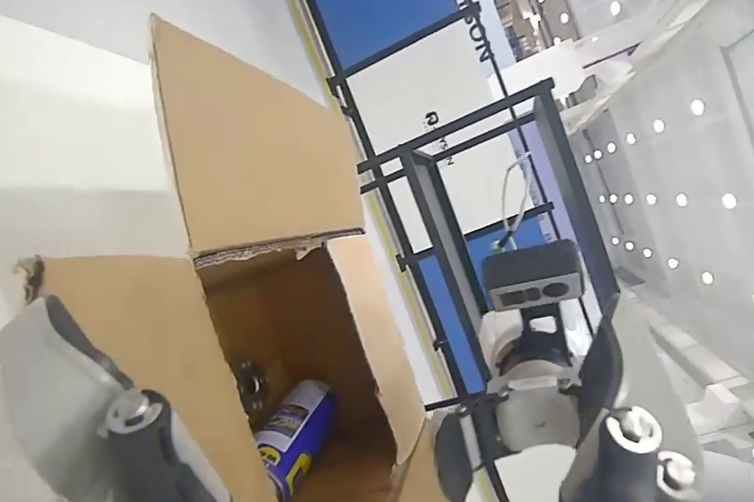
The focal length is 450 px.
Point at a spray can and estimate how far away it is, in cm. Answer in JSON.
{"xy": [299, 426], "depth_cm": 47.1}
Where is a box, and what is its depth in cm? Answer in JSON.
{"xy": [279, 279], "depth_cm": 56.7}
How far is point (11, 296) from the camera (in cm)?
28.9
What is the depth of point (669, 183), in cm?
554.0
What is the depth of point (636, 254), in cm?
584.5
